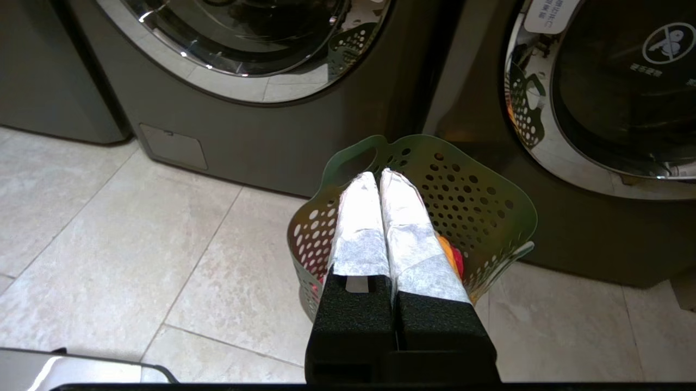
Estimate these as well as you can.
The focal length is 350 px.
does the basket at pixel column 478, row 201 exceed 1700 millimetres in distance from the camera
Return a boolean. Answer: false
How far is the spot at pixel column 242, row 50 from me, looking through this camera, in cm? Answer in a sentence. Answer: The spot at pixel column 242, row 50 appears at a camera distance of 66.3 centimetres.
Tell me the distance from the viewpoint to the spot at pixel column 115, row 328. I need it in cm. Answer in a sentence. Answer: From where the picture was taken, the spot at pixel column 115, row 328 is about 70.3 centimetres away.
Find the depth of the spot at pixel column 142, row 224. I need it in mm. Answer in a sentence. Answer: From the lens, the spot at pixel column 142, row 224 is about 854 millimetres away.
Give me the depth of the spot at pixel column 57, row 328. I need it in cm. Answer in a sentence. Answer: The spot at pixel column 57, row 328 has a depth from the camera of 69.2 centimetres.
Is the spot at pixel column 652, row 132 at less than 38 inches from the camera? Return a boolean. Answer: true
